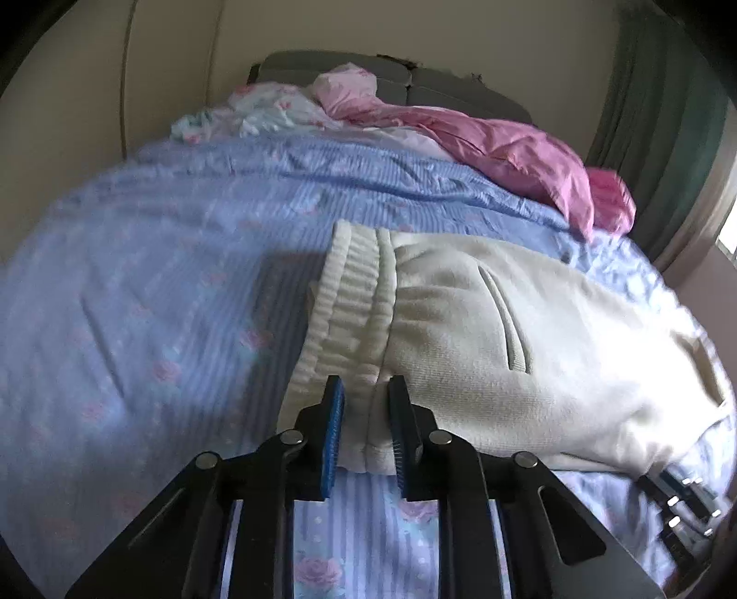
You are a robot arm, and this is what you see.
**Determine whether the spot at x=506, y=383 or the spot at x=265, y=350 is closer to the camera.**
The spot at x=506, y=383 is closest.

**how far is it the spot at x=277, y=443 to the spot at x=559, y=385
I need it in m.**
It comes to 0.148 m.

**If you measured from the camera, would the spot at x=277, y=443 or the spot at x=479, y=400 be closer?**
The spot at x=277, y=443 is in front.

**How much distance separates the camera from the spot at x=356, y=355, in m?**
About 0.126 m from the camera.

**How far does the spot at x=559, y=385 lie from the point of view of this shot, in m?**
About 0.130 m.

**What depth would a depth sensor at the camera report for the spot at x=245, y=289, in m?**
Roughly 0.190 m.

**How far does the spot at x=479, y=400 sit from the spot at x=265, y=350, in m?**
I'd say 0.121 m.

